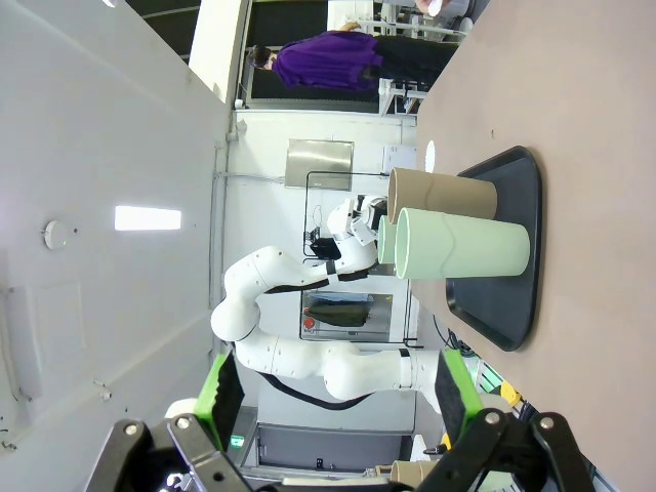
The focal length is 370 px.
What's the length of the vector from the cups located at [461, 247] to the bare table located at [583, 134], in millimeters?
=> roughly 185 mm
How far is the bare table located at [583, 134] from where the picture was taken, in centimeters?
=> It's roughly 29.5 cm from the lens.
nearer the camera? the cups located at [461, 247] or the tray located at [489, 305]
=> It looks like the cups is nearer.
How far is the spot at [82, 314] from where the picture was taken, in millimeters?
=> Roughly 1927 mm from the viewpoint.
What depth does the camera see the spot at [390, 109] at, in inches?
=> Around 154.7 in.
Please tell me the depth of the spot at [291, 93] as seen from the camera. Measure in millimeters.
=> It's roughly 4569 mm from the lens.
